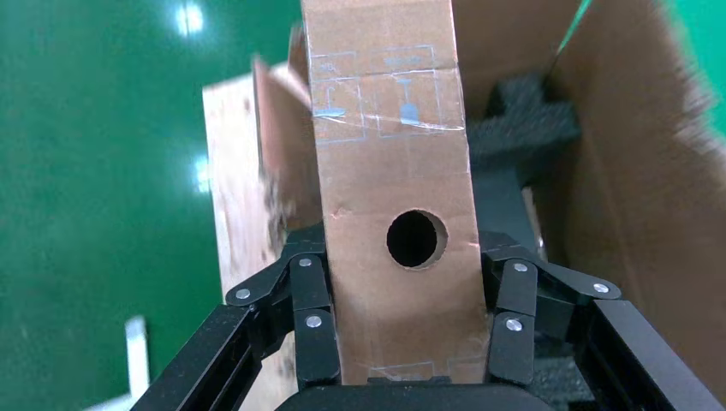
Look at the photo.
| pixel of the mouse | not found |
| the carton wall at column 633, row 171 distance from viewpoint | 30 cm |
